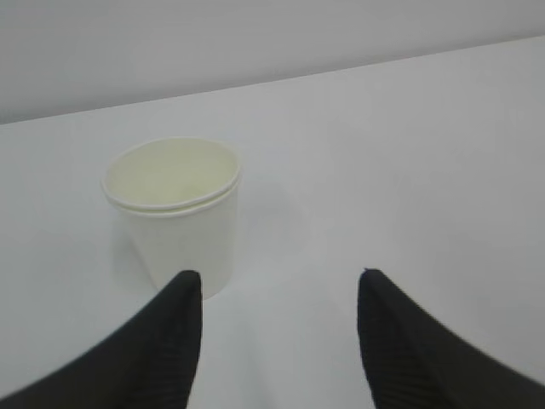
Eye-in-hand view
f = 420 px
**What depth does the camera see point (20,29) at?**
44 cm

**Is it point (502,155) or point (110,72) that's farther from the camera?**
point (110,72)

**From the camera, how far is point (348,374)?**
22 cm

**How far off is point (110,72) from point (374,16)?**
35 cm

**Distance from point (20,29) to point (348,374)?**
45 cm

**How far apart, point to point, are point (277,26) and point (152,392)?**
51 cm

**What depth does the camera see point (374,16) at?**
56 cm

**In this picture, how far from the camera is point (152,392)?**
8 cm

